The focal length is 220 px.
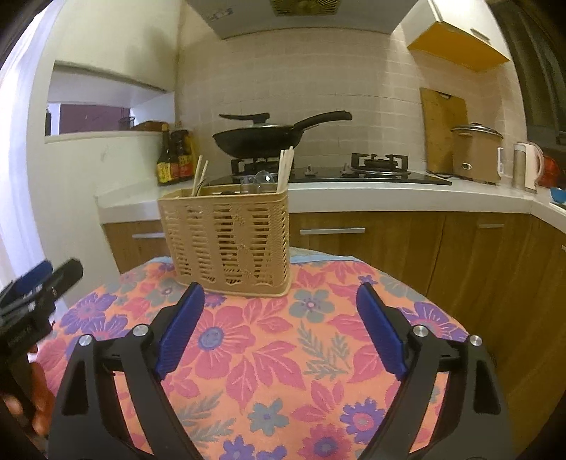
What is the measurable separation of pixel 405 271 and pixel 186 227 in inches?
20.81

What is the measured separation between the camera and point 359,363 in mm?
181

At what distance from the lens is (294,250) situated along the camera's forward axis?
436 mm

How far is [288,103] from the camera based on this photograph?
0.912m

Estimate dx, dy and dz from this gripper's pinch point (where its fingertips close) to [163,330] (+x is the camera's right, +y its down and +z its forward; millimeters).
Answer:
(-47, 3, -60)

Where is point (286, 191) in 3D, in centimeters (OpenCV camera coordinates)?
(0.6, -4.7, 26.1)

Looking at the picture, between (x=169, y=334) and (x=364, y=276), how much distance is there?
31.2cm

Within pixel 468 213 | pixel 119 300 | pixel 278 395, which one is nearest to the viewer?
pixel 278 395

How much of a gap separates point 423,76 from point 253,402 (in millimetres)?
1388

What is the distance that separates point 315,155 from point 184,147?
0.623 metres

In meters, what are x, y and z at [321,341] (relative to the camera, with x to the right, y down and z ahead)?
(0.044, 0.123, 0.217)

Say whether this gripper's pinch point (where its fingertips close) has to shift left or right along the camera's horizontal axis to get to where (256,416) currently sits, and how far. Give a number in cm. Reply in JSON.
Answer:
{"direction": "left", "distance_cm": 2.3}

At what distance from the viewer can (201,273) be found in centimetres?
30.6

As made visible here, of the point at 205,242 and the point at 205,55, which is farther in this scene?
the point at 205,55

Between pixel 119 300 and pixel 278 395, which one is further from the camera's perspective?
pixel 119 300

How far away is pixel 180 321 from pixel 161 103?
1275 millimetres

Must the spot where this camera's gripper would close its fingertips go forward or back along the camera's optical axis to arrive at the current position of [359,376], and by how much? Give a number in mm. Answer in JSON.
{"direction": "forward", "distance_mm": 37}

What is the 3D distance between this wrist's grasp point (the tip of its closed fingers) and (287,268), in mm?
187

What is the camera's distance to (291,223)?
18.91 inches

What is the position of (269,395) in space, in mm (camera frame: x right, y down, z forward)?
(-11, 151, 157)

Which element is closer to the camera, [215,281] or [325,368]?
[325,368]

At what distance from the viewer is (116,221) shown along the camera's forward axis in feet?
1.726

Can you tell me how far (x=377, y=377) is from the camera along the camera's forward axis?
0.525ft

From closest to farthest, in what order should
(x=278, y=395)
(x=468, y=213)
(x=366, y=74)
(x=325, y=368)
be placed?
1. (x=278, y=395)
2. (x=325, y=368)
3. (x=468, y=213)
4. (x=366, y=74)

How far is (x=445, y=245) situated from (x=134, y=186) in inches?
41.76

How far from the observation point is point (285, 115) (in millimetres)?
934

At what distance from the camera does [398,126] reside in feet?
2.894
